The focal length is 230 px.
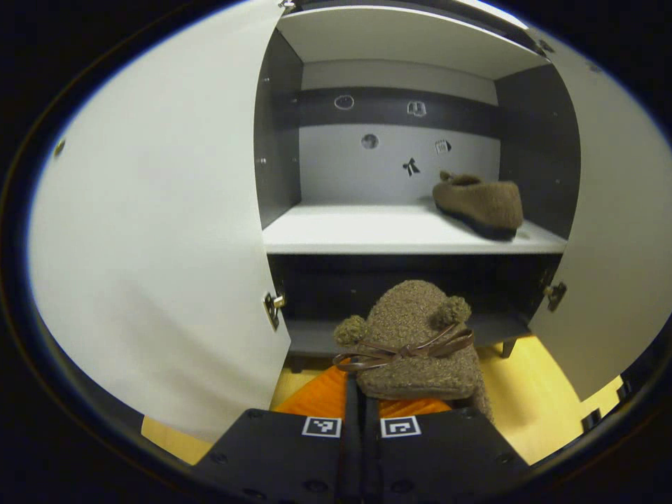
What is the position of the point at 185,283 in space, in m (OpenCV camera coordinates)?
(-0.113, 0.025, 0.137)

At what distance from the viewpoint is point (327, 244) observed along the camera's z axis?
0.856 feet

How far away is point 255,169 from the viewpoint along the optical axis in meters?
0.268

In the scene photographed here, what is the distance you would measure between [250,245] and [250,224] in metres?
0.027

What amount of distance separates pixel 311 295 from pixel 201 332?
0.327 m

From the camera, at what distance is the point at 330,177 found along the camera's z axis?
1.615 ft

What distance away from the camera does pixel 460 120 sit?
39.3cm

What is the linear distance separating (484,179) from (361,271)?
421 mm

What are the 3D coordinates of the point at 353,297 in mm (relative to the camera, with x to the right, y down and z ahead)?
(36, 107, 454)

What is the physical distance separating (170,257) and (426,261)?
1.740ft

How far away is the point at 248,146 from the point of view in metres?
0.212

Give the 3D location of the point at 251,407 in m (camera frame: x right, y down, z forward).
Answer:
(-0.106, 0.202, 0.186)

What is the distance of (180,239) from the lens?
0.134m

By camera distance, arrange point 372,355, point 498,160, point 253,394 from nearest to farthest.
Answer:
1. point 372,355
2. point 253,394
3. point 498,160

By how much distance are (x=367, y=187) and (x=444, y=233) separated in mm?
268

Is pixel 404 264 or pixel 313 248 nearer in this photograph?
pixel 313 248

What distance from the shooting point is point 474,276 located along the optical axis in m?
0.489

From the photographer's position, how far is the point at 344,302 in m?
0.441

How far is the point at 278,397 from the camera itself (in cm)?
33.7

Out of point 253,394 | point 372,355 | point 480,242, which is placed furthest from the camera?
point 480,242

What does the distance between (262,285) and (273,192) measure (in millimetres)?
172

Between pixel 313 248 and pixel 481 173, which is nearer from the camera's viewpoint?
pixel 313 248

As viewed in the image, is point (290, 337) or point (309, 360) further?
point (309, 360)
